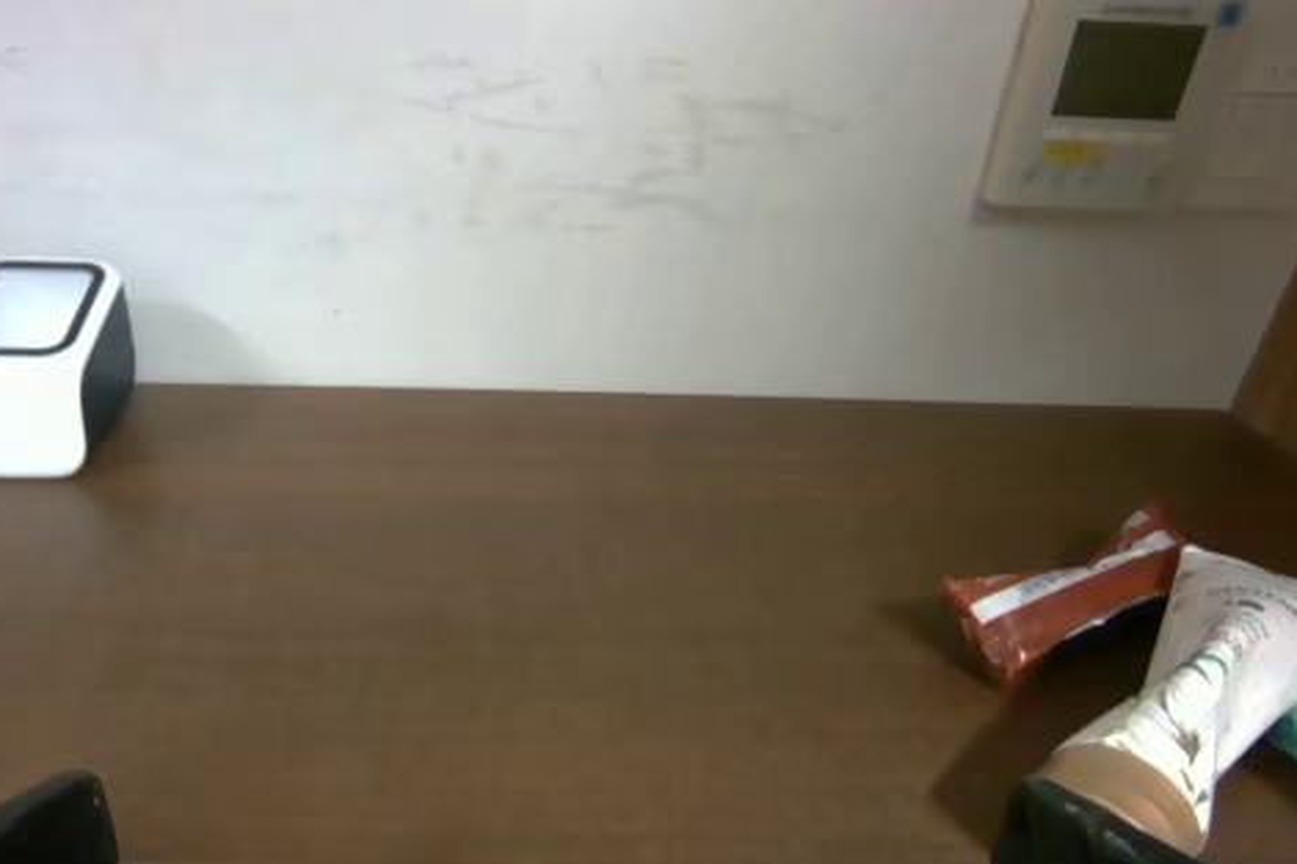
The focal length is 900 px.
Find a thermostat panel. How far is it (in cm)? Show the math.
Position in the image: (1154, 100)
Edges: (1003, 104), (1221, 104)
Size in the image = 1221 - 1003 = 218 px
Physical size ≈ 13.5 cm
Distance = focal length * physical size / size in the image = 900 * 13.5 / 218 = 55.7 cm
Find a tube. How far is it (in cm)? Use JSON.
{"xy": [1207, 688], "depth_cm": 30.6}
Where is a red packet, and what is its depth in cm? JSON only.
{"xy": [1066, 597], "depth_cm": 38.5}
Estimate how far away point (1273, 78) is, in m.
0.536
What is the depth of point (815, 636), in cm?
40.3
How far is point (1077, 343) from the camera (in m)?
0.631
